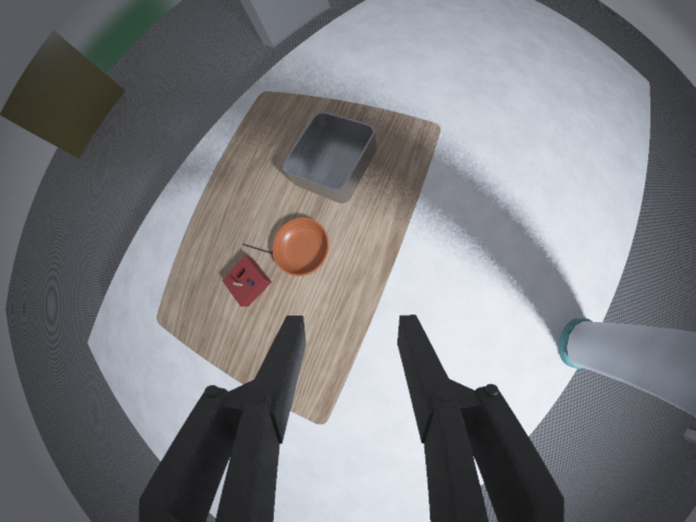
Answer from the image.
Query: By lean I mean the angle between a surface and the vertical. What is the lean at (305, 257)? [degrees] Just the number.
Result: 89
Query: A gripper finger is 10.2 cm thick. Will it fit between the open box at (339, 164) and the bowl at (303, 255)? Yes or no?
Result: no
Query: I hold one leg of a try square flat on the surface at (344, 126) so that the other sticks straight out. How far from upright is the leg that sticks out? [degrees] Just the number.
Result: 90
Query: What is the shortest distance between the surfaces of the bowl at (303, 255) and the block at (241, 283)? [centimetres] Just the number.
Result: 3.1
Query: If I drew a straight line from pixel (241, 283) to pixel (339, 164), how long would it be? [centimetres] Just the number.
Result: 27.0
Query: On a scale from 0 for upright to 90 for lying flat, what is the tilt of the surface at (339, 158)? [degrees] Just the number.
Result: 90
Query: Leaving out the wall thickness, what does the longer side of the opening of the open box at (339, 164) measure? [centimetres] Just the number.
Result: 13.0
